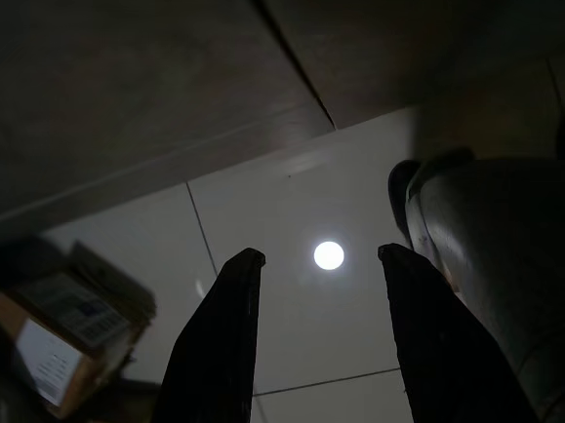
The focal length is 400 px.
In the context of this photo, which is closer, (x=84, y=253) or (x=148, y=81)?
(x=148, y=81)

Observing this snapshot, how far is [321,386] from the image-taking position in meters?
0.68

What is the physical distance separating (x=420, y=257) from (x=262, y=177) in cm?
56.6

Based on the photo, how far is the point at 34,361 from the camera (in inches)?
23.31

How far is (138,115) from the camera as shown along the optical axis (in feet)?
0.72

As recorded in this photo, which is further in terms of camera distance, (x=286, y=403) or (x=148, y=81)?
(x=286, y=403)

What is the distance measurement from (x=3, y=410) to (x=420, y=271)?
67.9cm

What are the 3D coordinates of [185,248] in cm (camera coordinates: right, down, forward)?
(-17.0, 6.5, 70.3)

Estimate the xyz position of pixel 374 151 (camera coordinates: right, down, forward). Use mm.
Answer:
(141, -92, 607)

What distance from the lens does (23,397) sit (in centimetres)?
58.9

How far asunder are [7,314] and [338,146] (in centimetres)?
56.2

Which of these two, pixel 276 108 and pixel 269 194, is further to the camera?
pixel 269 194

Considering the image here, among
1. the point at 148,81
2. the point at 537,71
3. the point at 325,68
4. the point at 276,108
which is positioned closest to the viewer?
the point at 148,81

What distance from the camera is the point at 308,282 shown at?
66.2cm

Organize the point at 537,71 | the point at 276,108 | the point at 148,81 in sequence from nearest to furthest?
the point at 148,81, the point at 276,108, the point at 537,71

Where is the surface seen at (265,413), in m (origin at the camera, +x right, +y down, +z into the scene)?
(-0.030, 0.362, 0.712)

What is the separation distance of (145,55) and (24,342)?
61.3 centimetres

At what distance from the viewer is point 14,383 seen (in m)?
0.59

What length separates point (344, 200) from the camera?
2.063 feet

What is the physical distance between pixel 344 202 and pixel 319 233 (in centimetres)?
6.5

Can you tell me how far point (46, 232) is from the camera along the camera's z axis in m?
0.78

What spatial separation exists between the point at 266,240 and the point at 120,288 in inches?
12.15

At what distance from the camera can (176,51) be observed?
0.492 ft
